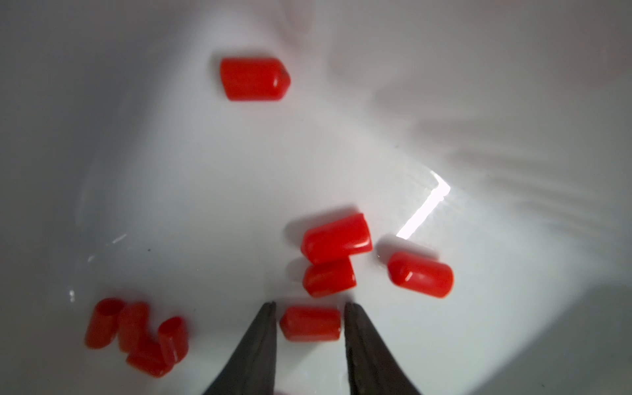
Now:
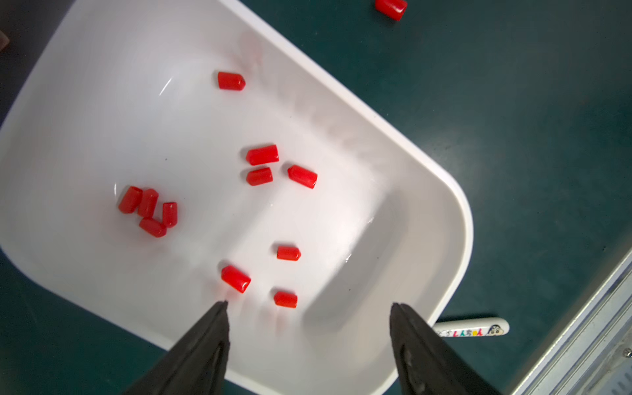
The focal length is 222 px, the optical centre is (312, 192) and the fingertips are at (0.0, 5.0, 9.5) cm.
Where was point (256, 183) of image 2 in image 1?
[324, 293]
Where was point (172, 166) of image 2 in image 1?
[162, 263]
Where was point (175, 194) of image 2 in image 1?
[177, 305]
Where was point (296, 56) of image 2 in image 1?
out of view
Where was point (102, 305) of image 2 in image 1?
out of view
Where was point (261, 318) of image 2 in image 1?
out of view
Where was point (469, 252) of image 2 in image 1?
out of view
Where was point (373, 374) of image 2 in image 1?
out of view
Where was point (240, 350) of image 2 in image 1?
out of view
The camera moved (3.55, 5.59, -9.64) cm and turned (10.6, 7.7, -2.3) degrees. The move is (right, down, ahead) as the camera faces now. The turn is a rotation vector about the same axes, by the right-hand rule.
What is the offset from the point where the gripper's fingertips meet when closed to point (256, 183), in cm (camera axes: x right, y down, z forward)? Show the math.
Match in image 1: (324, 293)
Lens distortion: small
Corrected for the turn = (324, 293) rotated by (-10.6, -7.7, 2.3) degrees = (288, 348)
Parallax in y = 348 - 183 = 165 px
Pixels from centre = 348 - 192 = 156 px
Depth = (focal length · move down - pixels from centre · move ahead) / parallax = (222 · 5.59 - 156 · (-9.64)) / 165 = (1240.98 - (-1503.84)) / 165 = 2744.82 / 165 = 16.6 cm
Right of the camera = (x - centre x) · depth / focal length = (256 - 312) · 16.6 / 222 = -4.2 cm
Down from the camera = (y - centre y) · depth / focal length = (183 - 192) · 16.6 / 222 = -0.7 cm
Offset = (right, down, depth) - fingertips = (-4.2, -0.7, 16.6) - (0.0, 5.0, 9.5) = (-4.2, -5.7, 7.1) cm
Between the fingers? no
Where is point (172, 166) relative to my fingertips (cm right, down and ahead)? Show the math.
Match in image 1: (162, 263)
Lens distortion: small
Corrected for the turn = (162, 263) rotated by (-10.6, -7.7, 2.3) degrees = (93, 315)
Parallax in y = 315 - 166 = 149 px
Pixels from centre = 315 - 192 = 123 px
Depth = (focal length · move down - pixels from centre · move ahead) / parallax = (222 · 5.59 - 123 · (-9.64)) / 149 = (1240.98 - (-1185.72)) / 149 = 2426.7 / 149 = 16.3 cm
Right of the camera = (x - centre x) · depth / focal length = (172 - 312) · 16.3 / 222 = -10.3 cm
Down from the camera = (y - centre y) · depth / focal length = (166 - 192) · 16.3 / 222 = -1.9 cm
Offset = (right, down, depth) - fingertips = (-10.3, -1.9, 16.3) - (0.0, 5.0, 9.5) = (-10.3, -6.9, 6.8) cm
Between the fingers? no
